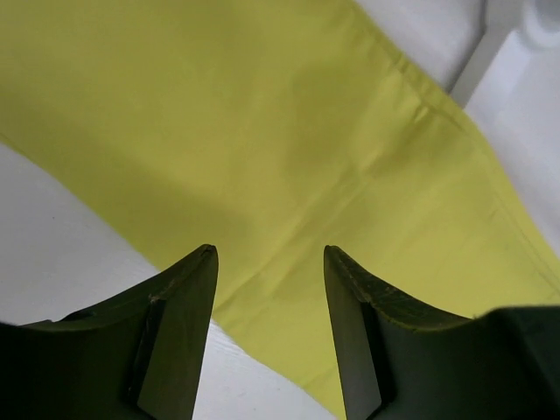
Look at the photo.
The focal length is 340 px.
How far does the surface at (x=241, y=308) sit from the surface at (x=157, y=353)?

16.1 centimetres

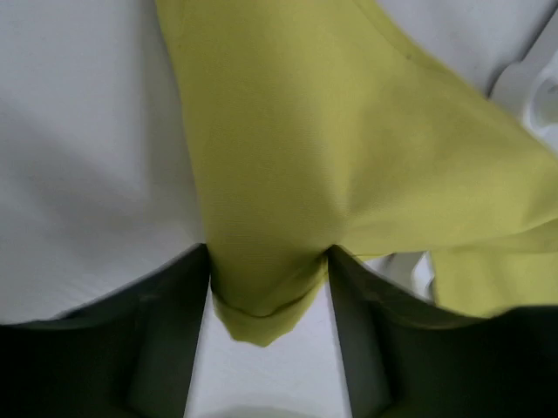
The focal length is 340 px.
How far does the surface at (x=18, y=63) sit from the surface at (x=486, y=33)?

27.5 centimetres

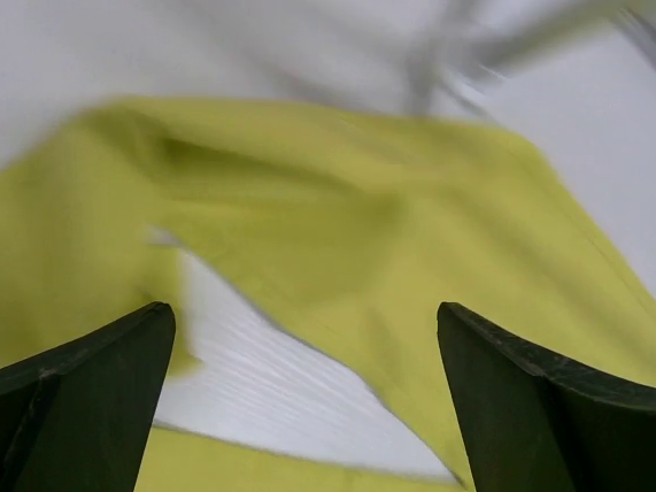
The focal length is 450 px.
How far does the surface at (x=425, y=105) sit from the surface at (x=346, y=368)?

19.4 centimetres

